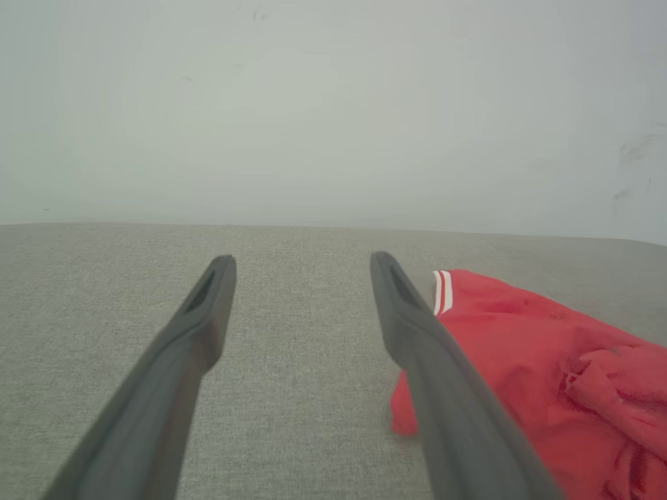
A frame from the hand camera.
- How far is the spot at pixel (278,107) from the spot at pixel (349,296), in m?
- about 0.359m
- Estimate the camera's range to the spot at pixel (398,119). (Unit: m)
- about 0.568m
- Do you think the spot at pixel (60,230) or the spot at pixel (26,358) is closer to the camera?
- the spot at pixel (26,358)
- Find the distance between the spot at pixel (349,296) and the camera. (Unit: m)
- about 0.322m
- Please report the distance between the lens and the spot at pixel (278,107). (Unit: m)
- about 0.532m
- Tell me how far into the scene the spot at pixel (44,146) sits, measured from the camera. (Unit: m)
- about 0.511m
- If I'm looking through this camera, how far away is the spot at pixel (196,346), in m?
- about 0.074m
